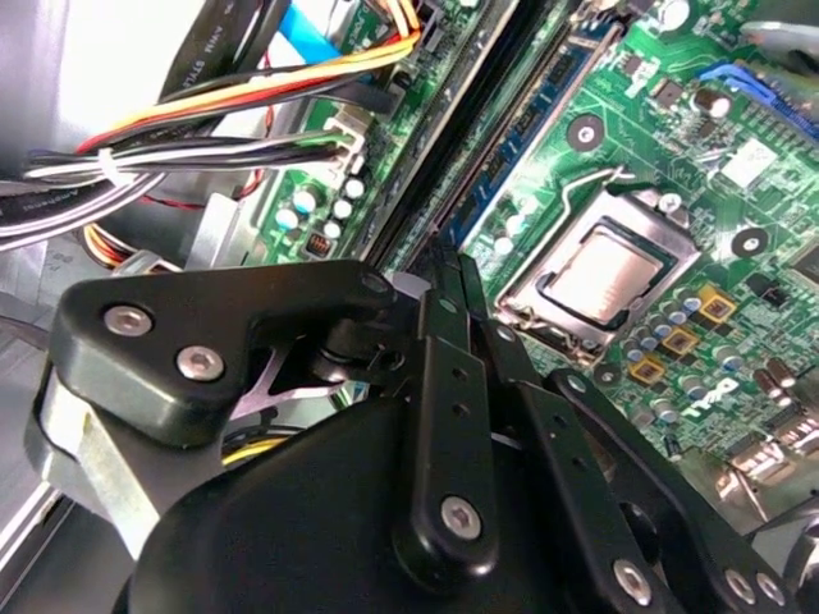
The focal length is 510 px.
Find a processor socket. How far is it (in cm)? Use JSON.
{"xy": [584, 287], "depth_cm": 18.8}
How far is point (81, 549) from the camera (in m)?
0.201
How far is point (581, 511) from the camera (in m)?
0.076
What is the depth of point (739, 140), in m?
0.160
